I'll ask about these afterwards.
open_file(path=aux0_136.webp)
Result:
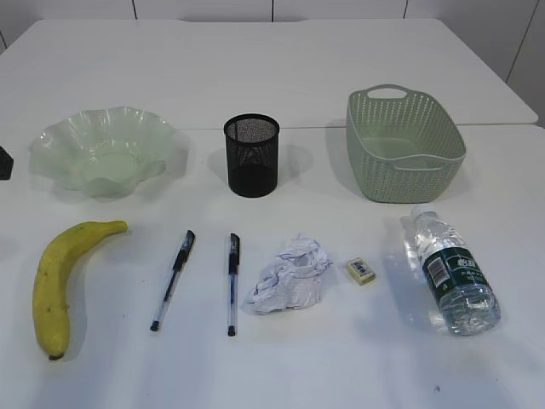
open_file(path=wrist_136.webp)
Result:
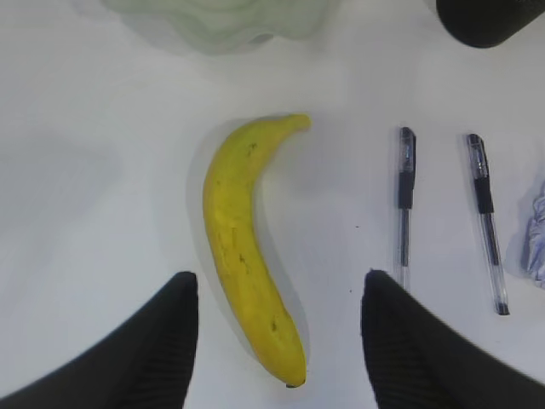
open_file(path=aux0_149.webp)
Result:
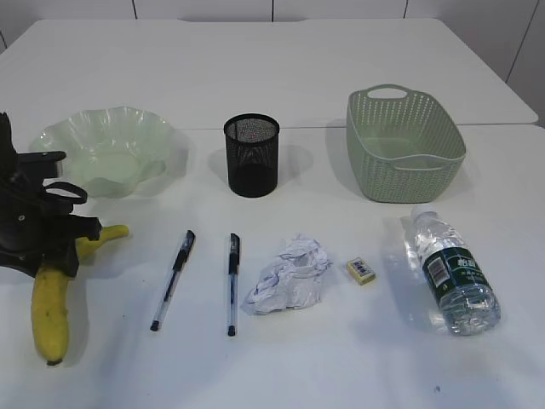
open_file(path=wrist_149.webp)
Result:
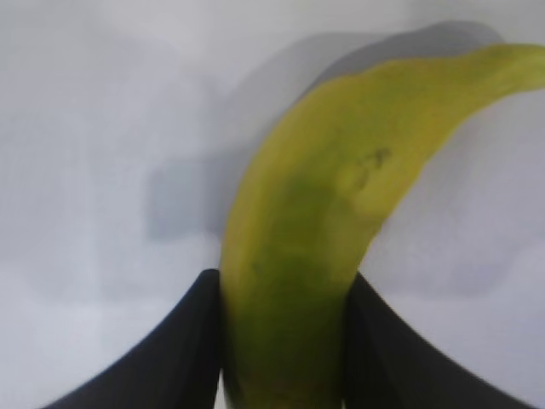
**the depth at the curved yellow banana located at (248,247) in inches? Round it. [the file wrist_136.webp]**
11

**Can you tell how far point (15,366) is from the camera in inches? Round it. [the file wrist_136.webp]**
11

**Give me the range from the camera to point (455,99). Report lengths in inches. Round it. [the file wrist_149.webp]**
4

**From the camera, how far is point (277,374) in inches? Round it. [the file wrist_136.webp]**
11

